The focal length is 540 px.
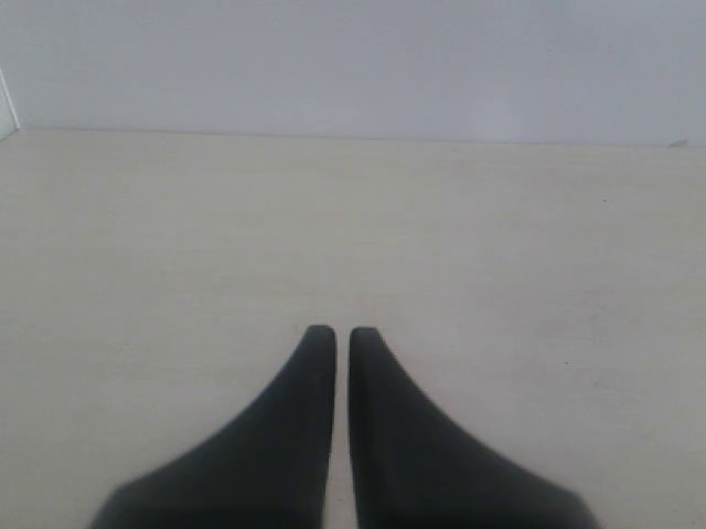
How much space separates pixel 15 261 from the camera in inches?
17.75

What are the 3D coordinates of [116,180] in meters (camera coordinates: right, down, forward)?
(-0.246, -0.063, 0.572)

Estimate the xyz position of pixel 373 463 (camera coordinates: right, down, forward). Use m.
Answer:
(0.003, 0.028, 0.067)

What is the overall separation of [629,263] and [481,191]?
0.523 feet

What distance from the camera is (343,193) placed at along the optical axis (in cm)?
55.4

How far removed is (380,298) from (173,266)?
0.173 metres

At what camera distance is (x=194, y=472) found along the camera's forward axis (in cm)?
6.1

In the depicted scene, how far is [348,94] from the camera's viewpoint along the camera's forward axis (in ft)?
2.069

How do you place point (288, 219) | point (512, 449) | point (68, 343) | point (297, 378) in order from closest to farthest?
point (297, 378) → point (512, 449) → point (68, 343) → point (288, 219)

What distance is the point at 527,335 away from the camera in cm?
38.3

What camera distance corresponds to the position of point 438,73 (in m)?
0.613

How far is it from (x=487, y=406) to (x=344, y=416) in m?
0.243

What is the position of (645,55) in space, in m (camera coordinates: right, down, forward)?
(0.320, -0.200, 0.595)

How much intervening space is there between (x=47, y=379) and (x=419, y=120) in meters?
0.469

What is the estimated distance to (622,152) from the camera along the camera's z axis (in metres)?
0.648

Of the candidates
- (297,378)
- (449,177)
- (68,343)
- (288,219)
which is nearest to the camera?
(297,378)

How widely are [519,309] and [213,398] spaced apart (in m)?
0.226

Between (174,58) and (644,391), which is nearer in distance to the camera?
(644,391)

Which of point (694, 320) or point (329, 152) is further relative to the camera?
point (329, 152)

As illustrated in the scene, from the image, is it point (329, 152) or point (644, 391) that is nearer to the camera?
point (644, 391)

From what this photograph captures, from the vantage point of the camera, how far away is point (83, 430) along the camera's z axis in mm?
315

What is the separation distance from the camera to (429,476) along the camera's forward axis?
61mm

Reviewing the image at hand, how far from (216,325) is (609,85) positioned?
507mm
